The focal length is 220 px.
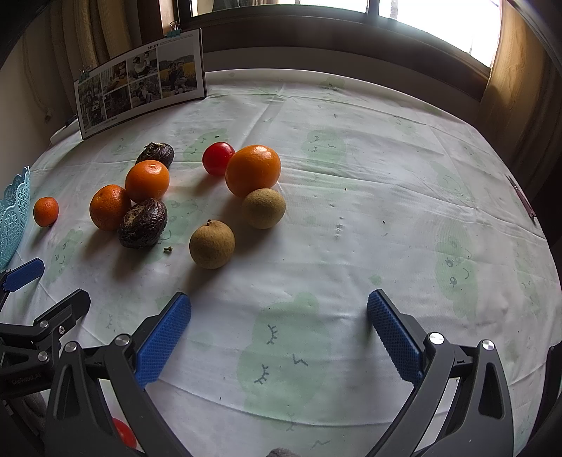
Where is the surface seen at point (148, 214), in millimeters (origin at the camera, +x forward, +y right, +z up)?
(121, -85, 11)

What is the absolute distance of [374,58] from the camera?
451mm

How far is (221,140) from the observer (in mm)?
211

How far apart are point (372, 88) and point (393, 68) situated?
0.323 metres

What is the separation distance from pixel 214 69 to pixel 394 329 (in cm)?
82.5

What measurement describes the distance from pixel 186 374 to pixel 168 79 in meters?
0.416

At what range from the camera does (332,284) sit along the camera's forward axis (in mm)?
118

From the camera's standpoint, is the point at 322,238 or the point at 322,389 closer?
the point at 322,389

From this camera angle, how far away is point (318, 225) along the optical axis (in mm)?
142

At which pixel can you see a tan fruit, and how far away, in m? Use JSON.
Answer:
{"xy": [211, 244], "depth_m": 0.111}

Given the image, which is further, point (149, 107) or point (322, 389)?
point (149, 107)

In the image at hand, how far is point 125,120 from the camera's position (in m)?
0.292

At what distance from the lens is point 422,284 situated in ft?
0.374

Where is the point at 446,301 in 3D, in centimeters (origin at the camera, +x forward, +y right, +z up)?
(10.5, 11.1, -4.6)

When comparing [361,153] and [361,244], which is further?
[361,153]

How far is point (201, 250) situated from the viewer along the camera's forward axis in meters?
0.112

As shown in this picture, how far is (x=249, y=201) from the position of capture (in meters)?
0.129

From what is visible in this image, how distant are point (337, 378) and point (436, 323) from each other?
70 millimetres
